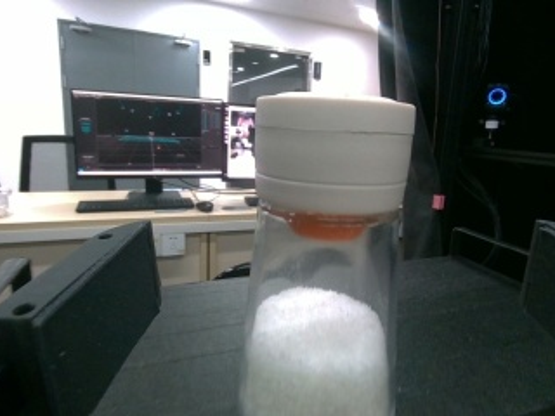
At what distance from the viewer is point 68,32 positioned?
2.681 metres

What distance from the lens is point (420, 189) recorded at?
145.5cm

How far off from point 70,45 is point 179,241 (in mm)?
2088

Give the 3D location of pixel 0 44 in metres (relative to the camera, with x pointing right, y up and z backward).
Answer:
(-1.850, 1.100, -2.642)

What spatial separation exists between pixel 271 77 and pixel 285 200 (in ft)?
10.813

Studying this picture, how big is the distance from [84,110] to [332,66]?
236.2cm

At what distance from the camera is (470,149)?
53.00 inches

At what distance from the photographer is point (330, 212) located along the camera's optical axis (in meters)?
0.117

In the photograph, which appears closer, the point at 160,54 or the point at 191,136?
the point at 191,136

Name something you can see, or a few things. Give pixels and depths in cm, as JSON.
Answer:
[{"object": "jar", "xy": [325, 260], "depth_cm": 12.1}]

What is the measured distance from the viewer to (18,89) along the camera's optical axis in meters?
2.712

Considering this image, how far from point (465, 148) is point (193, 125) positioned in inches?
44.04

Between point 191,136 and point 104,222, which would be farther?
point 191,136

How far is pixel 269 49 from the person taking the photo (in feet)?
10.375

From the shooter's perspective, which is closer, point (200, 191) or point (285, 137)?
point (285, 137)

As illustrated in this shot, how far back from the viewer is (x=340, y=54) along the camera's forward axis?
332.6 centimetres

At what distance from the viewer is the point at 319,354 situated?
0.121 m

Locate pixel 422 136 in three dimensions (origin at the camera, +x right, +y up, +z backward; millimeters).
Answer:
(564, 280, -1435)
